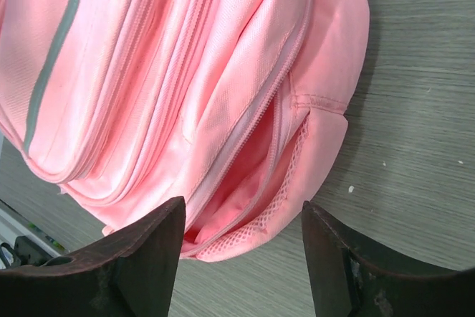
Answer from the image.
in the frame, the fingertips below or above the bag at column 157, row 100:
Below
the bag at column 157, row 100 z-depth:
0.174 meters
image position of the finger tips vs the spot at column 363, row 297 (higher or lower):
Higher
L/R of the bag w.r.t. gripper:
Left
